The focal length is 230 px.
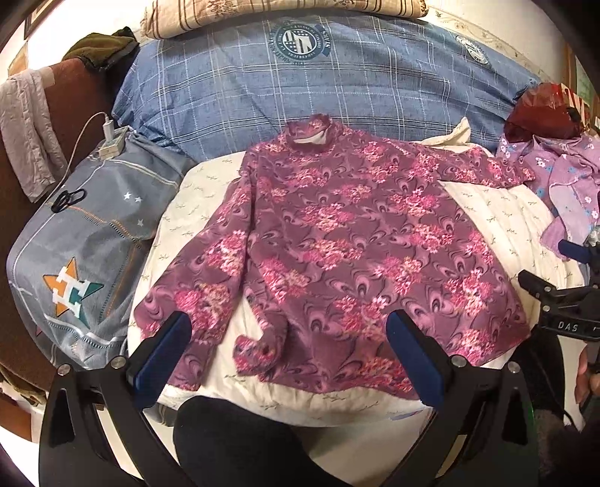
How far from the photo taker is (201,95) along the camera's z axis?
0.416m

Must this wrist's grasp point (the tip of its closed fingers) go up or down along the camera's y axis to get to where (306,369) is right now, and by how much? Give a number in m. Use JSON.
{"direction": "down", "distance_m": 0.075}

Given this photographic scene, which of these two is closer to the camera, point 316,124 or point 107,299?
point 107,299

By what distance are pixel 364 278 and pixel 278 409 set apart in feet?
0.543

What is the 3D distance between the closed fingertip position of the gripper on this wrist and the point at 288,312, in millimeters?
74

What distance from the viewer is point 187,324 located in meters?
0.103

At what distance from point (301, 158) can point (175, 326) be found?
1.179ft

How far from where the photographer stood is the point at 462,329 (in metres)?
0.186

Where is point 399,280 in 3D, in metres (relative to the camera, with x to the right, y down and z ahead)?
(0.118, 0.038, 0.228)

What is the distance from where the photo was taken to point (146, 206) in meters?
0.367

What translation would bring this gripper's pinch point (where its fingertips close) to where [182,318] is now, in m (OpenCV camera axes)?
(-0.052, 0.001, -0.031)

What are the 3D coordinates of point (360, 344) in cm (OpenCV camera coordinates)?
(5.9, 8.2, 17.4)

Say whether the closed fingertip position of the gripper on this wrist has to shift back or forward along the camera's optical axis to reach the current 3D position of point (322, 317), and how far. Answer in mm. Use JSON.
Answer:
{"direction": "forward", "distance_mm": 67}

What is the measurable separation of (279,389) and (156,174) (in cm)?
47.8

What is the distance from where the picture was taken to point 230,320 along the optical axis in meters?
0.226

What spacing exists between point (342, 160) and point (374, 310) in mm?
272

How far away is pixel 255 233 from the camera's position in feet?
0.858

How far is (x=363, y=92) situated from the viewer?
0.429 m

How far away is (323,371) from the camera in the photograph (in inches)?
6.67

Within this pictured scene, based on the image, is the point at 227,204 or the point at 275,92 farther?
the point at 275,92

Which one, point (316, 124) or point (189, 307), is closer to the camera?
point (189, 307)

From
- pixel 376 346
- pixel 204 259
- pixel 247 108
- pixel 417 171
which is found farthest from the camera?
pixel 247 108

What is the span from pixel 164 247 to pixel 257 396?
25.7 cm

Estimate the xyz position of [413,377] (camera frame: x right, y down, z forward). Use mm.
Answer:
(51, 54, 74)

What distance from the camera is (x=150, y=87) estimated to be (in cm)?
39.4

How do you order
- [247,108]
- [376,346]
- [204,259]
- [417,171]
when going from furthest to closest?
[247,108]
[417,171]
[204,259]
[376,346]

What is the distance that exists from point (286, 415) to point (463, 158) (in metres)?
0.546
